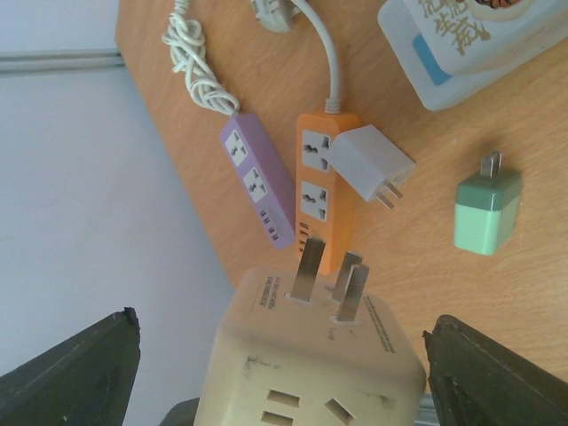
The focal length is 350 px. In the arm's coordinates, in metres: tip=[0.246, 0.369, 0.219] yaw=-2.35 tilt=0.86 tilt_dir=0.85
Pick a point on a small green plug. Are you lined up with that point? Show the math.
Small green plug: at (488, 195)
Going straight down, the gripper lands at: (283, 334)
Error right in the picture ≈ -0.010 m, after correcting for the viewing angle (in raw pixels, the point is right of the landing spot)
Error up in the picture ≈ -0.015 m, after correcting for the viewing angle (in raw pixels, the point is above the landing spot)
Picture right, in the arm's axes = (cos(yaw), sin(yaw)) = (cos(-2.35), sin(-2.35)) = (-0.703, -0.711)
Picture up, in the arm's axes = (-sin(yaw), cos(yaw)) = (0.711, -0.703)
Move = error right · picture right + error up · picture up = -0.010 · (-0.703, -0.711) + (-0.015) · (0.711, -0.703) = (-0.004, 0.018) m
Target = tip + move = (0.246, 0.369) + (-0.004, 0.018) = (0.242, 0.387) m
Distance to move = √((-0.004)² + 0.018²) = 0.018 m
Lined up (within 0.02 m)? 0.018 < 0.02, so yes
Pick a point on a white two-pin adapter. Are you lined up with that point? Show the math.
White two-pin adapter: at (304, 357)
Going straight down, the gripper lands at: (283, 334)
Error right in the picture ≈ 0.013 m
Error up in the picture ≈ 0.006 m, after correcting for the viewing angle (in raw pixels, the point is below the landing spot)
Picture right, in the arm's axes = (cos(yaw), sin(yaw)) = (cos(-2.35), sin(-2.35)) = (-0.703, -0.711)
Picture up, in the arm's axes = (-sin(yaw), cos(yaw)) = (0.711, -0.703)
Move = error right · picture right + error up · picture up = 0.013 · (-0.703, -0.711) + 0.006 · (0.711, -0.703) = (-0.005, -0.013) m
Target = tip + move = (0.246, 0.369) + (-0.005, -0.013) = (0.241, 0.356) m
Distance to move = √((-0.005)² + (-0.013)²) = 0.014 m
Lined up (within 0.02 m)? 0.014 < 0.02, so yes
